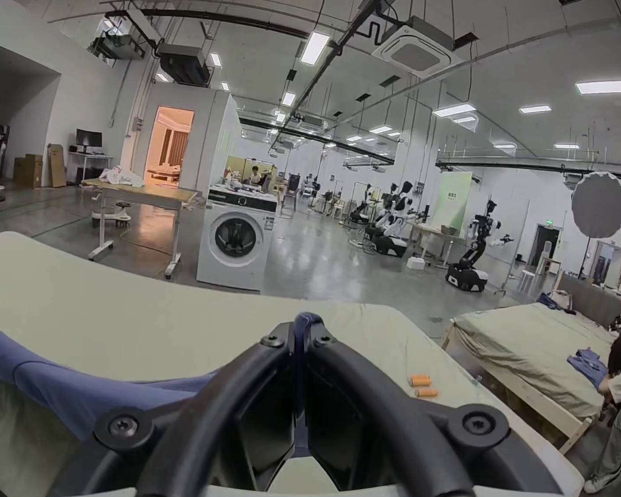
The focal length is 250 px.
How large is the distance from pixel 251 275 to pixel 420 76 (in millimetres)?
3981

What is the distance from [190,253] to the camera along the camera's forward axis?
264.6 cm

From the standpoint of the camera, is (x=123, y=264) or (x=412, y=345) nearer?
(x=412, y=345)

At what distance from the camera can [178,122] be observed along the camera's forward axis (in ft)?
19.049

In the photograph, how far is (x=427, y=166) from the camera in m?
6.537

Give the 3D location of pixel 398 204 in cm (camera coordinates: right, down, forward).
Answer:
(177.8, -85.7, 476.8)

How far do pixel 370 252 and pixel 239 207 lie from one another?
11.688ft

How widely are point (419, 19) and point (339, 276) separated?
3674 mm

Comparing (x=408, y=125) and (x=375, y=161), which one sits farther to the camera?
(x=375, y=161)

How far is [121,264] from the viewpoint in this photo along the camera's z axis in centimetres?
183.4

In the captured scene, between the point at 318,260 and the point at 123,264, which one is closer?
the point at 123,264

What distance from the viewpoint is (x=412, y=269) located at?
430.7 cm

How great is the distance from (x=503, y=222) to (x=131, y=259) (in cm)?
537.4

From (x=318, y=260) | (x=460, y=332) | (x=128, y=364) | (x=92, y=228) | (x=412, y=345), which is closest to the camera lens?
(x=128, y=364)

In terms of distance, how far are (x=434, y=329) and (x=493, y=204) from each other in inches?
102.50

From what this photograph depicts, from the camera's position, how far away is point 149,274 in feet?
6.188

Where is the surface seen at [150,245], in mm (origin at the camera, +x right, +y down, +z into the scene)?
(-1856, 10, 2506)

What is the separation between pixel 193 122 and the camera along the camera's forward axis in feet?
18.427

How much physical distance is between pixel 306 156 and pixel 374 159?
233.5 centimetres

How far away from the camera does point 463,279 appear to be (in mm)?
3474

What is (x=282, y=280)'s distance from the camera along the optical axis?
267.7 centimetres

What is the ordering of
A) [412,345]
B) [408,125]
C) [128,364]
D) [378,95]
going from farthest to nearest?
[378,95], [408,125], [412,345], [128,364]

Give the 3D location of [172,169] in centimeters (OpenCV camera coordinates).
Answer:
(-399.6, -217.8, 621.8)
